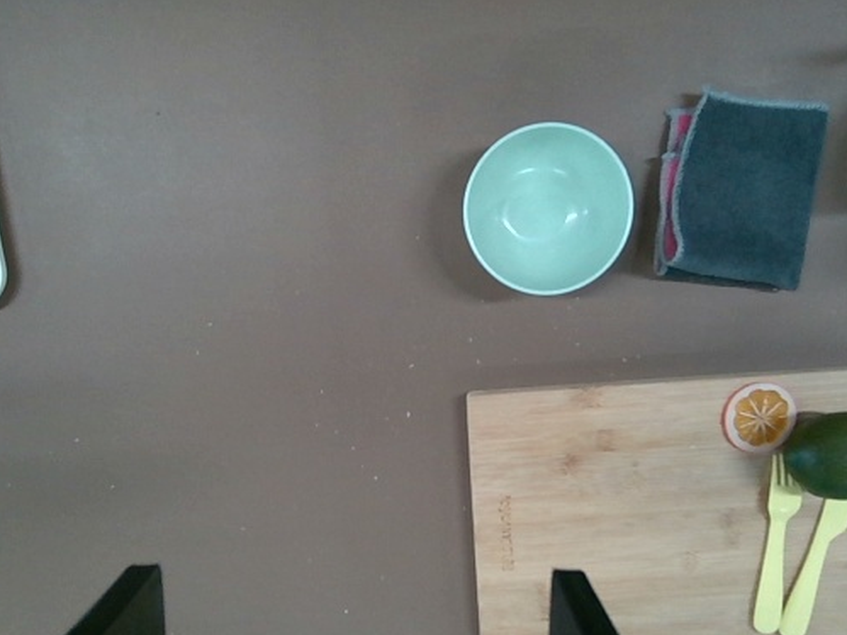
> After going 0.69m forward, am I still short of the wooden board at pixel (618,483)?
no
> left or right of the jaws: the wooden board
right
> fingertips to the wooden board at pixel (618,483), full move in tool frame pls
right by 0.189m; down by 0.096m; forward by 0.365m
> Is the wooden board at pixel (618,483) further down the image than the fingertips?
no
